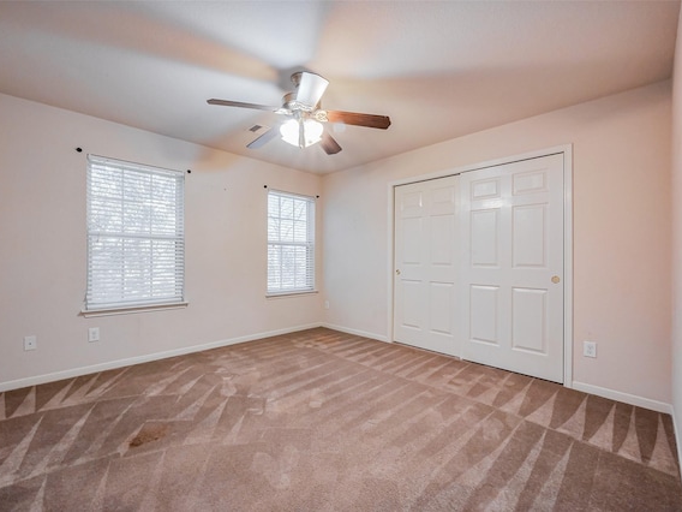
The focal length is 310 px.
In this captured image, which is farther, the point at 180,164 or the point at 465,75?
the point at 180,164

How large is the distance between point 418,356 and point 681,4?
10.5 feet

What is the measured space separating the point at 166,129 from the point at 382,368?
3317 mm

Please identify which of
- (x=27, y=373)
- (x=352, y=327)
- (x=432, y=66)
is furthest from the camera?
(x=352, y=327)

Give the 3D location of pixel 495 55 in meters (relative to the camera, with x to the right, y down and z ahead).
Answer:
(0.99, -1.29, 2.07)

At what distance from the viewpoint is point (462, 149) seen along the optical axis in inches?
137

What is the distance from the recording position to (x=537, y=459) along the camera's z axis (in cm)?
179

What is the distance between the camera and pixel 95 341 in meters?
2.95

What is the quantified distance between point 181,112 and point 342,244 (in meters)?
2.67

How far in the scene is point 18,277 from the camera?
2.57 meters

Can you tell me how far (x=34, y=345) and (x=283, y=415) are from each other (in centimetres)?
233

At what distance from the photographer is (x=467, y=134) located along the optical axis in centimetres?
340

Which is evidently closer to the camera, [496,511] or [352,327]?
[496,511]

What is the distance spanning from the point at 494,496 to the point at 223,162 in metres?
3.96

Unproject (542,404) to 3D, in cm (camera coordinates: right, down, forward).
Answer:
(153, 113, 246)

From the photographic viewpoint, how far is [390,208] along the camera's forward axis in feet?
13.6

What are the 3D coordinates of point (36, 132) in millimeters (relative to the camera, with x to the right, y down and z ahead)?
(-2657, -1072, 2641)

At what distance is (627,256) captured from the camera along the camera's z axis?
8.30 feet

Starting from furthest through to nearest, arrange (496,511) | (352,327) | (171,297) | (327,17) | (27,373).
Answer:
(352,327) → (171,297) → (27,373) → (327,17) → (496,511)

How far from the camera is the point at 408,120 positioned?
305 cm

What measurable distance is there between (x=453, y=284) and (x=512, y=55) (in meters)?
2.22

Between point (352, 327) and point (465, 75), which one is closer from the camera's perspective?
point (465, 75)

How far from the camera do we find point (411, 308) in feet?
13.1
